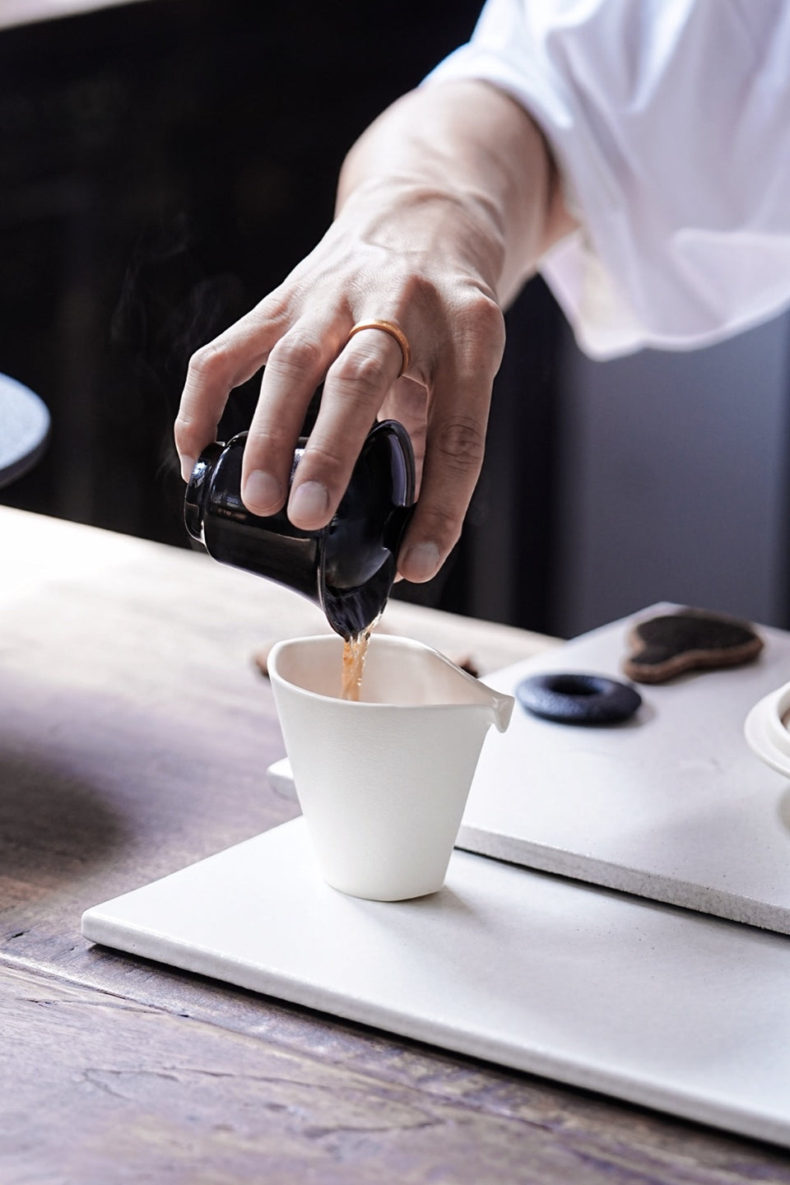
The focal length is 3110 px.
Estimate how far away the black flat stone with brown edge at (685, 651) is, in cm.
139.5
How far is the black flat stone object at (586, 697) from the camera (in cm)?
130.5
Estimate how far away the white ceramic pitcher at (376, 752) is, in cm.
111.9
